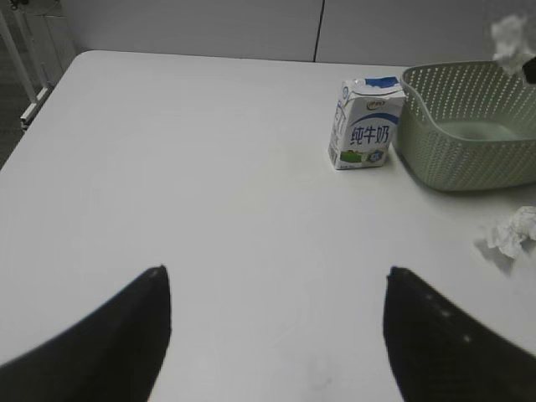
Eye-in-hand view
* **forward gap from the jaw tips along the approach axis to the carton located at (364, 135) (cm):** 35.1
* **L/R of the carton w.r.t. gripper:** right
* **gripper approach offset of the basket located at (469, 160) (cm):** 29.8
* **the basket horizontal side vs hand:** right
